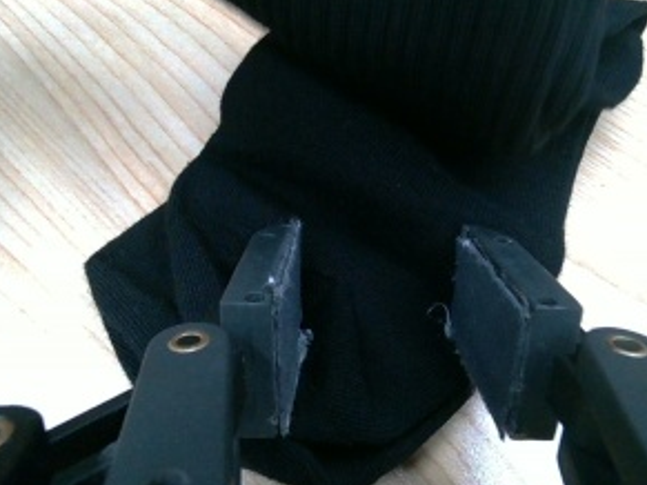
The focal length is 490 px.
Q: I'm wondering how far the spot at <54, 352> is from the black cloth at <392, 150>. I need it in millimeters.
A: ~87 mm
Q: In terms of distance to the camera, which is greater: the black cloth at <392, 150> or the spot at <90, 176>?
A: The spot at <90, 176>
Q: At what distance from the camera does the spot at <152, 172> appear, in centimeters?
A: ~13.5 cm
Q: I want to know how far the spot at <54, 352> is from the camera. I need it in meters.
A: ~0.108 m
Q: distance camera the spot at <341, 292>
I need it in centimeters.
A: ~9.8 cm
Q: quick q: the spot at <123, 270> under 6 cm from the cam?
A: No
